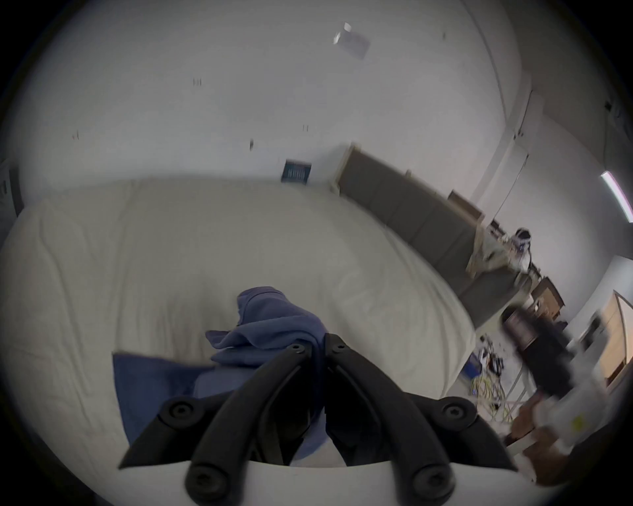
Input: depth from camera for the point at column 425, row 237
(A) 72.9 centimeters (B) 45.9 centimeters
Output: (A) 72.9 centimeters
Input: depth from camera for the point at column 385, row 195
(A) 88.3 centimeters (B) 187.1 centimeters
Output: (A) 88.3 centimeters
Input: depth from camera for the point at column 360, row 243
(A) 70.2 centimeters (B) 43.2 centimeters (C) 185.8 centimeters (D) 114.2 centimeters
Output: (A) 70.2 centimeters
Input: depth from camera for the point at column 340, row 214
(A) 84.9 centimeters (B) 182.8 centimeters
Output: (A) 84.9 centimeters
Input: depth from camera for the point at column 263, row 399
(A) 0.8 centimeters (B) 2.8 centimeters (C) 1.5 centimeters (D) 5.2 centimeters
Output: (D) 5.2 centimeters
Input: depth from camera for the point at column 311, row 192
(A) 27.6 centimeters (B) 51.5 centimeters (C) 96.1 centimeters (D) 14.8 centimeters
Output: (C) 96.1 centimeters
